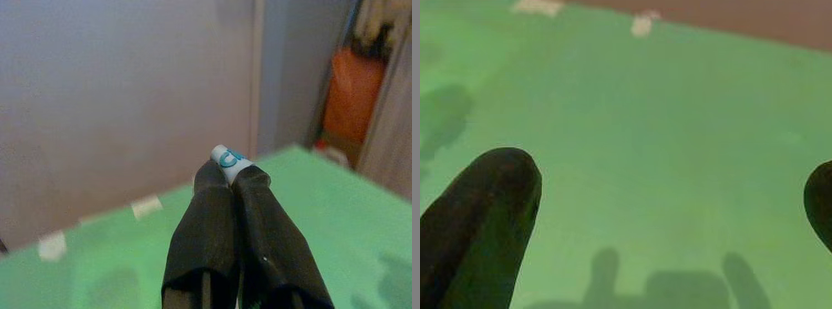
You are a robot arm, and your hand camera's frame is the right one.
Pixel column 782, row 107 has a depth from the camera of 40.0 cm.
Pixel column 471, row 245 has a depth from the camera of 6.8 cm.
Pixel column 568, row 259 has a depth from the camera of 27.3 cm.
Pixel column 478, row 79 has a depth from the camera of 39.2 cm.
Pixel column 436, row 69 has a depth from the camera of 39.7 cm.
